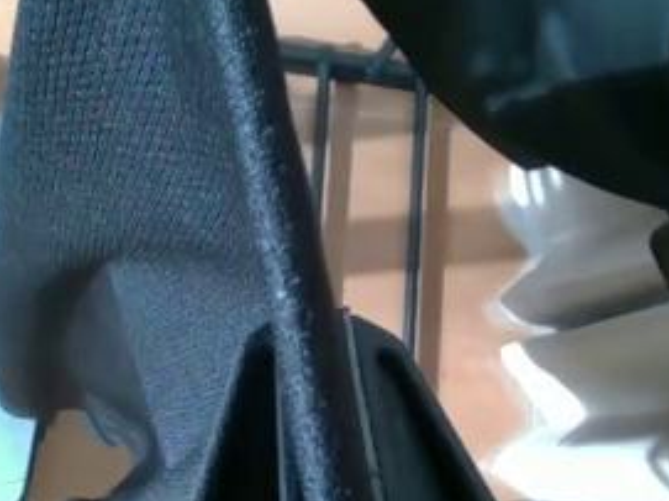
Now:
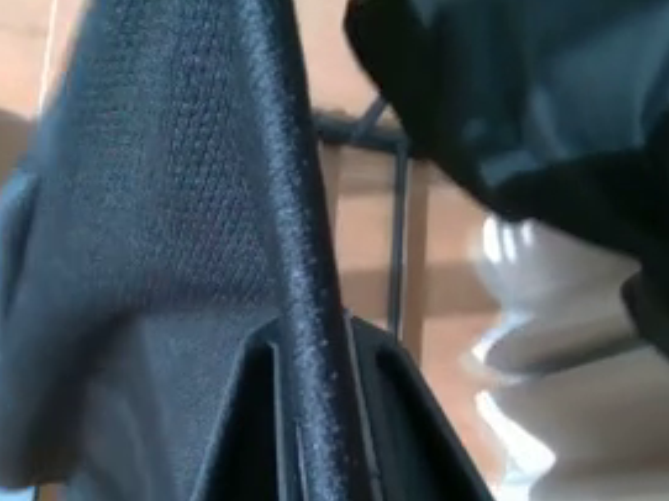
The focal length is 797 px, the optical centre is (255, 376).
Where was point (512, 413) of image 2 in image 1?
[540, 364]
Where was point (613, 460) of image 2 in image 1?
[645, 418]
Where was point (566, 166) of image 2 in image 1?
[585, 104]
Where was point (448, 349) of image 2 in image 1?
[471, 299]
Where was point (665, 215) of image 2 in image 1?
out of view
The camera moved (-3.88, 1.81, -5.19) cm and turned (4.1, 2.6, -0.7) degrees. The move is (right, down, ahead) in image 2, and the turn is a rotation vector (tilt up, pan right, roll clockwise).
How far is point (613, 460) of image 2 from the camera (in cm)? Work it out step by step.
In image 1: (645, 418)
Lens distortion: small
Corrected for the turn = (645, 418) rotated by (-4.1, -2.6, 0.7) degrees = (603, 479)
Disparity in y = 479 - 460 = 19 px
Pixels from centre = 479 - 376 = 103 px
Depth = (focal length × move down - pixels from centre × move ahead) / disparity = (797 × 1.81 - 103 × (-5.19)) / 19 = (1442.57 - (-534.57)) / 19 = 1977.14 / 19 = 104.1 cm
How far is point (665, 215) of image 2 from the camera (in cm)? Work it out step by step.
In image 1: out of view, so can't triangulate
Depth by eye ≈ 54.5 cm
